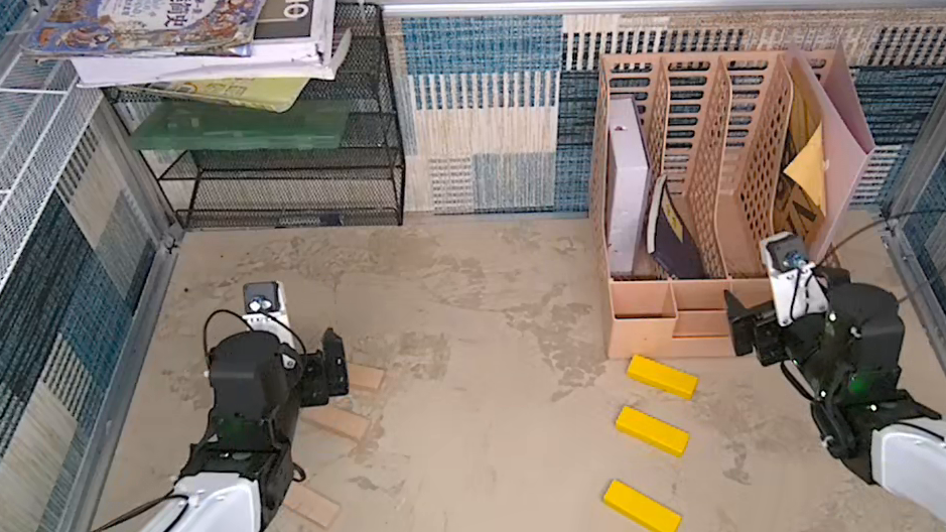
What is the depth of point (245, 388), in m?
0.663
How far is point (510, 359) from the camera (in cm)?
106.2
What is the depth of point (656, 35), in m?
1.032
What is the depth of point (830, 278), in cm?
82.6
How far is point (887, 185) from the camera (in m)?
1.239
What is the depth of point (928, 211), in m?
1.195
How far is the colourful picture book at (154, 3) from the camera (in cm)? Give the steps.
Actual span ≈ 23.8 cm
Endpoints: (43, 3), (265, 3)
Span in the image = 265 - 43 = 222 px
Focal length ≈ 760 px
Distance from the camera = focal length * actual span / span in the image = 760 * 23.8 / 222 = 81.5 cm
